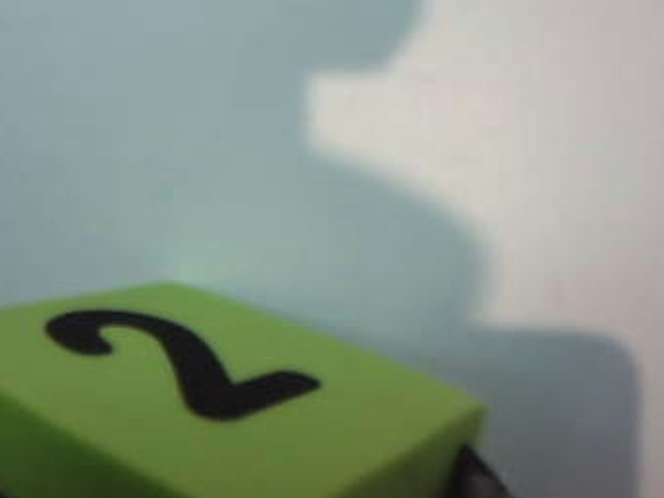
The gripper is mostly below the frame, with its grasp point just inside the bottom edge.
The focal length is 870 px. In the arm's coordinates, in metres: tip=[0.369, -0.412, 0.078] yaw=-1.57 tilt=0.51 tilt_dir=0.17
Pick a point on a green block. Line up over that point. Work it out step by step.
Green block: pixel (165, 435)
Where the gripper would land: (166, 478)
Gap right in the picture ≈ 0.004 m
Gap up in the picture ≈ 0.012 m
Picture right, in the arm's axes = (cos(yaw), sin(yaw)) = (cos(-1.57), sin(-1.57)) = (0.001, -1.000)
Picture up, in the arm's axes = (-sin(yaw), cos(yaw)) = (1.000, 0.001)
Move = gap right × picture right + gap up × picture up = 0.004 × (0.001, -1.000) + 0.012 × (1.000, 0.001) = (0.012, -0.004) m
New position = tip + move = (0.369, -0.412) + (0.012, -0.004) = (0.381, -0.416) m
Distance to move = √(0.012² + (-0.004)²) = 0.013 m
Lined up before the move (within 0.02 m)? 0.013 < 0.02, so yes
